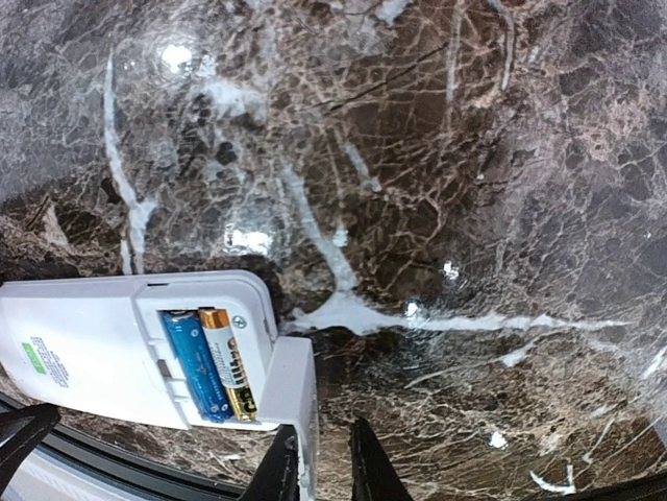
Query: Which has the larger depth value, pixel 353,397 or pixel 271,366? Reply in plain English.
Result: In this photo, of pixel 353,397 and pixel 271,366, the more distant one is pixel 353,397.
Query: If you stretched a string from pixel 562,269 straight to pixel 622,351, how long would it be? Measure in inches. Reply in plain English.
Result: The vector from pixel 562,269 to pixel 622,351 has a length of 2.1 in.
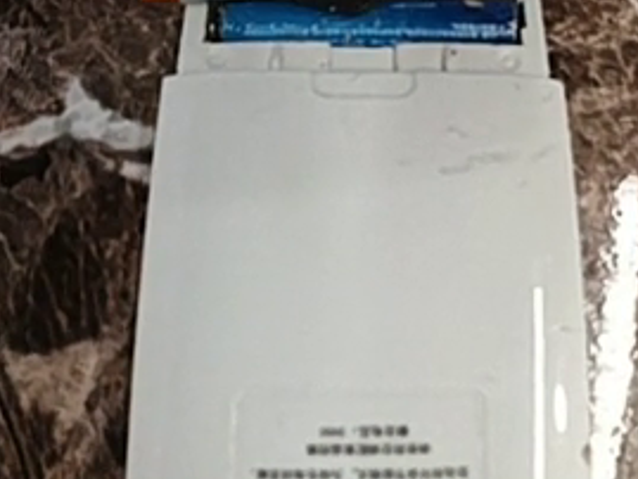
Query: If you stretched a string from pixel 193,169 straight to pixel 513,152, how long would it be? Measure in inches. Reply in plain English.
Result: The vector from pixel 193,169 to pixel 513,152 has a length of 1.6 in.
